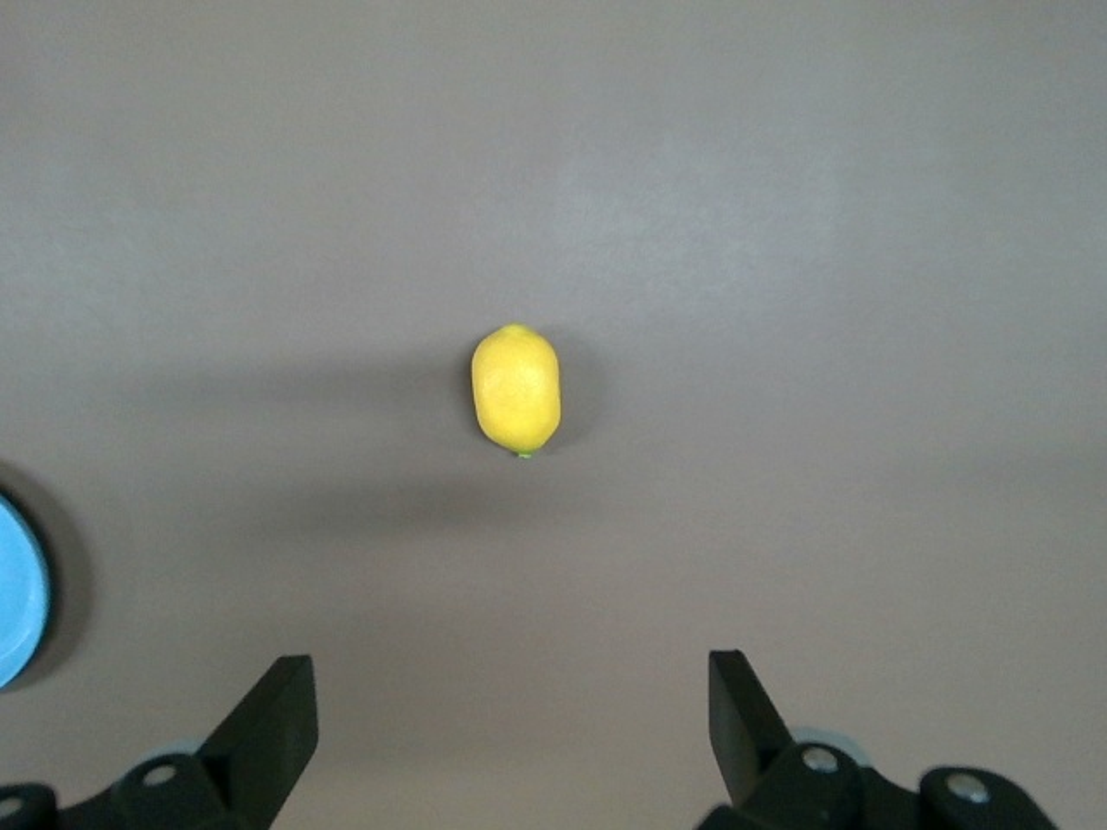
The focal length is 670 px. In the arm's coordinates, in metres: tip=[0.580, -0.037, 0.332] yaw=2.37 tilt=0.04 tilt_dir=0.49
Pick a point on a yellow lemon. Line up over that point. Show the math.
Yellow lemon: at (518, 389)
Spot straight below the gripper: (543, 439)
Offset right in the image ~ -0.015 m
Offset up in the image ~ 0.034 m
Image right, in the arm's axes = (cos(yaw), sin(yaw)) = (cos(2.37), sin(2.37)) = (-0.717, 0.697)
Image up, in the arm's axes = (-sin(yaw), cos(yaw)) = (-0.697, -0.717)
Move = offset right * image right + offset up * image up = -0.015 * (-0.717, 0.697) + 0.034 * (-0.697, -0.717) = (-0.013, -0.035) m
Goal = tip + move = (0.580, -0.037) + (-0.013, -0.035) = (0.567, -0.072) m
Distance to move = sqrt((-0.013)**2 + (-0.035)**2) = 0.037 m
Already lined up (within 0.02 m)? 0.037 >= 0.02, so no
